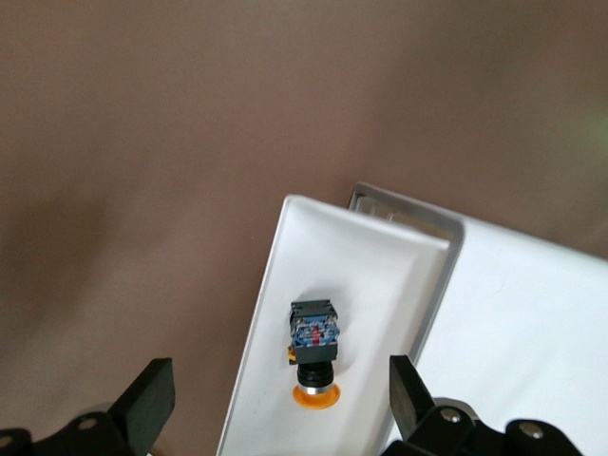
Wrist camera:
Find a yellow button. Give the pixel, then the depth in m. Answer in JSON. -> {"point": [315, 353], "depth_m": 0.272}
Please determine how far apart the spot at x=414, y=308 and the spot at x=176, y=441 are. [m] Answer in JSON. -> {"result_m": 0.495}
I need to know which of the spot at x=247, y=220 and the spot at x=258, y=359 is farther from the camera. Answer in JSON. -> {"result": "spot at x=247, y=220"}
